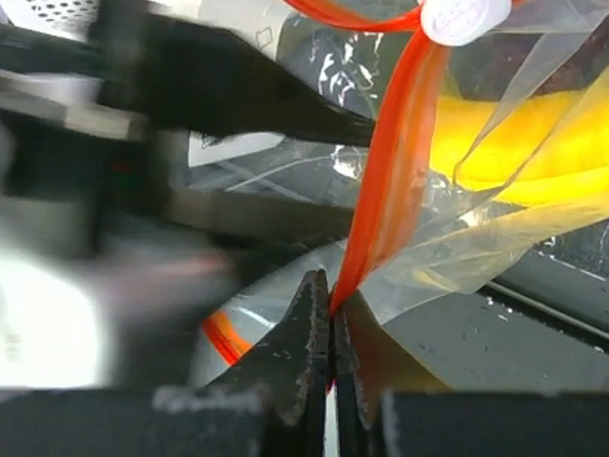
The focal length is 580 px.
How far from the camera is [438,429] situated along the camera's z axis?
0.033 meters

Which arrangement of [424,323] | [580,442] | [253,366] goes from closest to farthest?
[580,442], [253,366], [424,323]

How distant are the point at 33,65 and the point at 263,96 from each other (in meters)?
0.056

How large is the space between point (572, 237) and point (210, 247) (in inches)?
10.04

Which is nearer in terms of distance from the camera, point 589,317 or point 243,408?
point 243,408

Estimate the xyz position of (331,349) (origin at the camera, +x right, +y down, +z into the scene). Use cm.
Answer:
(0.5, 2.1, 10.1)

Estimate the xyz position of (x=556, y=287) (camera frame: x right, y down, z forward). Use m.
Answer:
(0.159, 0.037, 0.357)

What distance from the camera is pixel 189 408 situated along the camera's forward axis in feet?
0.114

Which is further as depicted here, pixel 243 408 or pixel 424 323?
pixel 424 323

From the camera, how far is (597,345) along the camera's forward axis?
34.3 centimetres

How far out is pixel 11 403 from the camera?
0.116 feet

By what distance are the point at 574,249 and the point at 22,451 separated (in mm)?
349

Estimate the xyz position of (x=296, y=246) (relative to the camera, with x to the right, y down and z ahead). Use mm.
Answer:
(-2, 5, 182)

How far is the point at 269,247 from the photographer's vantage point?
0.571 ft

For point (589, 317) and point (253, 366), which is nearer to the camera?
point (253, 366)

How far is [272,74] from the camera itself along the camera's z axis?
0.153 metres

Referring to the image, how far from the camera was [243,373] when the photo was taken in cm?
8.4

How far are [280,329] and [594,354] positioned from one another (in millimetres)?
306

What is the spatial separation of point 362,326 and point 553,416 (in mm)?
72

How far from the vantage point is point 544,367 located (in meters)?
0.369

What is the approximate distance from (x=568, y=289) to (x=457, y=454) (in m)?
0.358

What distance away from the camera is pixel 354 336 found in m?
0.099

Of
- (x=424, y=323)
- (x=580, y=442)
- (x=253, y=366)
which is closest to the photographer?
(x=580, y=442)
